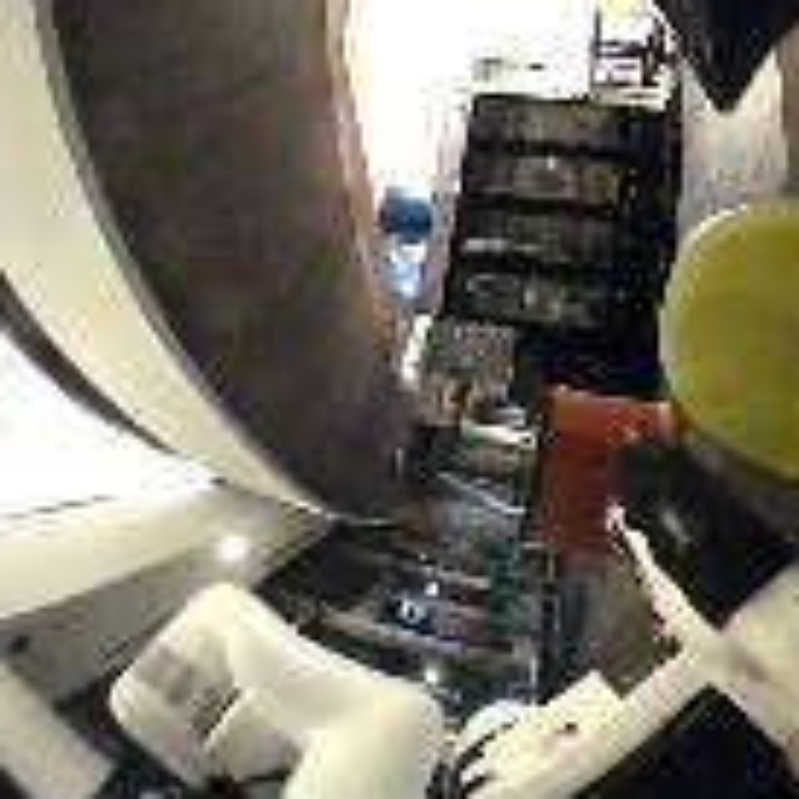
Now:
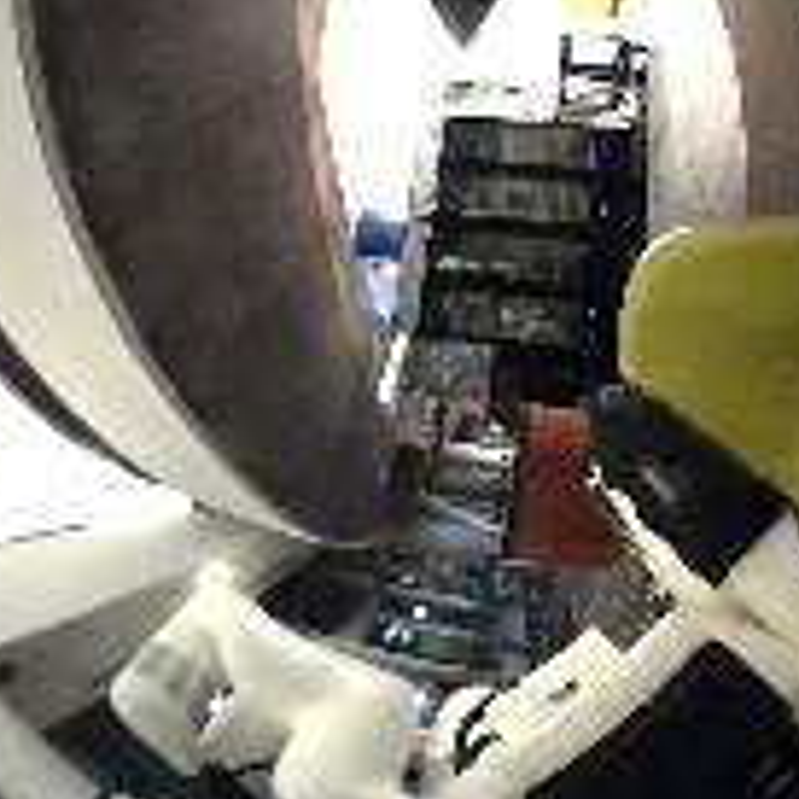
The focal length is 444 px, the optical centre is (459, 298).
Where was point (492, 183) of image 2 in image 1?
[520, 161]
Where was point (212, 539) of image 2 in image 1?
[230, 512]
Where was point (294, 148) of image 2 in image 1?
[319, 127]
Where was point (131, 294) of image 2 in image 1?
[153, 277]
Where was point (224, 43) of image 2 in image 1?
[246, 18]
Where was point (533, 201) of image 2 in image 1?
[562, 180]
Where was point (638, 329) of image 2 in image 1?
[678, 318]
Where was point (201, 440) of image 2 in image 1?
[221, 418]
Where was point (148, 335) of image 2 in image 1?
[170, 315]
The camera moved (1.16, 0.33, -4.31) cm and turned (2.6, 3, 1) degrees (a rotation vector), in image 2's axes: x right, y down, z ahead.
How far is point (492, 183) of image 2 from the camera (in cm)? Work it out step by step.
Match in image 1: (520, 161)
Lens distortion: small
With the camera's turn undone = (520, 161) rotated by (-2.6, -3, -1) degrees = (494, 183)
Shift in x = 494 - 492 = 2 px, too small to triangulate
Estimated depth ≈ 386.6 cm
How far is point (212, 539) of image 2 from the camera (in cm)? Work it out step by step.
Match in image 1: (230, 512)
Lens distortion: too large to triangulate
Estimated depth ≈ 443.0 cm
